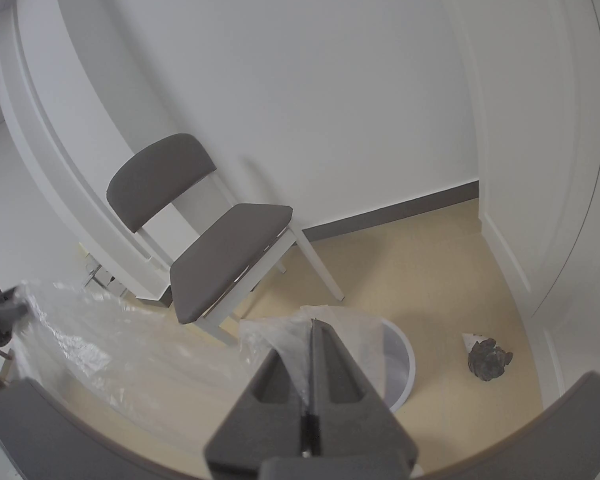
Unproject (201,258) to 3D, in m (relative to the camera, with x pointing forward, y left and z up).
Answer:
(0.559, 0.285, -0.058)

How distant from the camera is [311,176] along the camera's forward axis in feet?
2.759

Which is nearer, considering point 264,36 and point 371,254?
point 264,36

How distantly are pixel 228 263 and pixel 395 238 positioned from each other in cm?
69.1

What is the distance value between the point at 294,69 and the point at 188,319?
2.605ft

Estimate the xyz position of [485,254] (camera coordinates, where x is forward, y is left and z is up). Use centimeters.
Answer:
(56.1, -64.5, -6.7)

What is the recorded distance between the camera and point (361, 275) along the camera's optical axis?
2.627ft

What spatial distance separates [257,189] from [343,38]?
2.356ft

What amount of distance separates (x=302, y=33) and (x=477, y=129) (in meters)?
0.607

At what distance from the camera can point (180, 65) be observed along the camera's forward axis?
57.8cm

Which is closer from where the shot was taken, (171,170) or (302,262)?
(171,170)

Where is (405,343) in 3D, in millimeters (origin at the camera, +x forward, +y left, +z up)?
(342, -196, -200)

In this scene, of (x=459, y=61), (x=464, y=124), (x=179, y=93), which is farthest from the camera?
(x=179, y=93)

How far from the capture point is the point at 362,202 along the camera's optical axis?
0.878m

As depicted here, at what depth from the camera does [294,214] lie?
1008mm

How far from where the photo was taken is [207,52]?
0.536 metres

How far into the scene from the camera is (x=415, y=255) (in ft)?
2.386

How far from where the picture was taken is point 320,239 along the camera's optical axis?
1.082 metres

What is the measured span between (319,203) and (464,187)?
2.155 feet

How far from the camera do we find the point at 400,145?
663 mm

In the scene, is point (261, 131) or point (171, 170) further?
point (261, 131)

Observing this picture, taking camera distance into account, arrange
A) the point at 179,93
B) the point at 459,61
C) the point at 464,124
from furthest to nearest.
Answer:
1. the point at 179,93
2. the point at 464,124
3. the point at 459,61

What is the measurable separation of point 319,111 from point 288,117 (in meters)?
0.122
